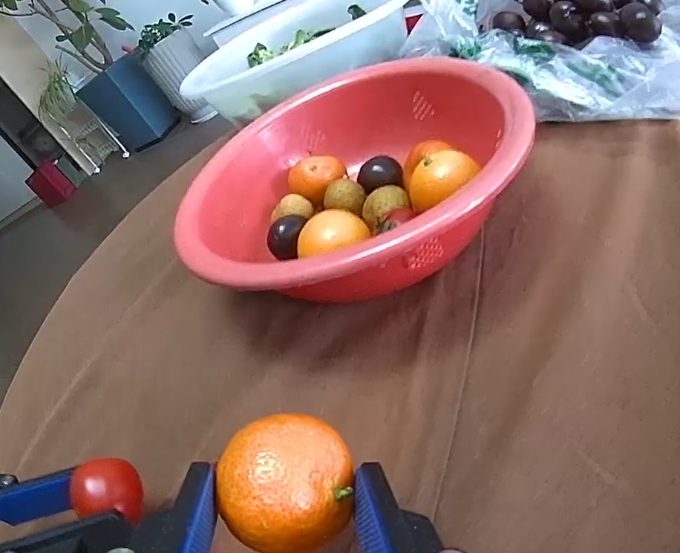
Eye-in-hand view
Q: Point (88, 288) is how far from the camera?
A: ~14.8 inches
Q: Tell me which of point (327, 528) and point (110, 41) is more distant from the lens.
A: point (110, 41)
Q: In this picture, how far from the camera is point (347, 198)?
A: ~10.0 inches
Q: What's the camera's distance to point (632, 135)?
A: ~9.0 inches
